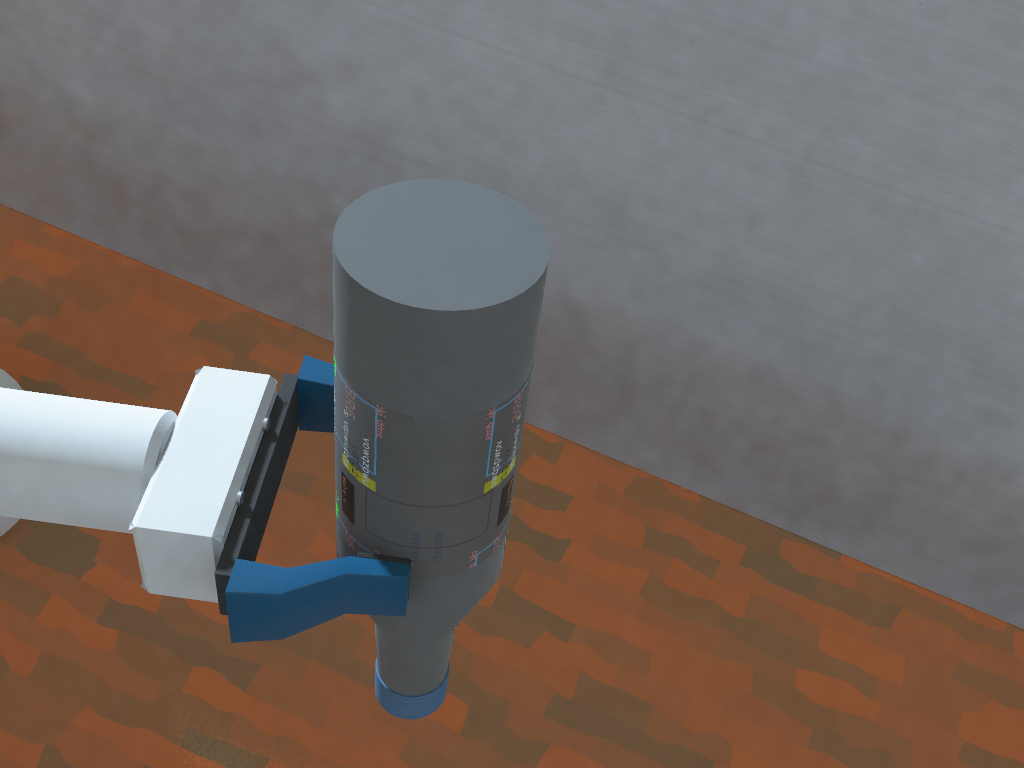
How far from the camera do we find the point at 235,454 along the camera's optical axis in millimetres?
380

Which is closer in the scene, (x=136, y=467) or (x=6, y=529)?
(x=136, y=467)

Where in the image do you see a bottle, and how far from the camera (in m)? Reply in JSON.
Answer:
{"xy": [431, 404], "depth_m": 0.316}

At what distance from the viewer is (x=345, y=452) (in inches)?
13.76

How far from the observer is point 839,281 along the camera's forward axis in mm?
705

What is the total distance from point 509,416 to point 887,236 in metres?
0.398

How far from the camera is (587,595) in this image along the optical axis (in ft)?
2.209

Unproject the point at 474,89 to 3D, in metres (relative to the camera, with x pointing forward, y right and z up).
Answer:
(0.702, -0.023, 0.182)

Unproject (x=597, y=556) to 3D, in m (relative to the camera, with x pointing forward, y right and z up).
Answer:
(0.685, 0.052, -0.104)

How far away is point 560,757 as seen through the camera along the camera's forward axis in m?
0.628

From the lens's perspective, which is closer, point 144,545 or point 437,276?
point 437,276

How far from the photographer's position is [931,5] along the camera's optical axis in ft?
1.709

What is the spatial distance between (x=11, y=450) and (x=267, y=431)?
0.083m

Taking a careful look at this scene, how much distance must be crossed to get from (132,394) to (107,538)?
9.8 centimetres

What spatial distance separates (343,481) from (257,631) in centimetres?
5.5

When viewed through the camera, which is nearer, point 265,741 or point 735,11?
point 735,11

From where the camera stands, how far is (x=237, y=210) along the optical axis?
95.6 cm

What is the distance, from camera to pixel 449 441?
32.7cm
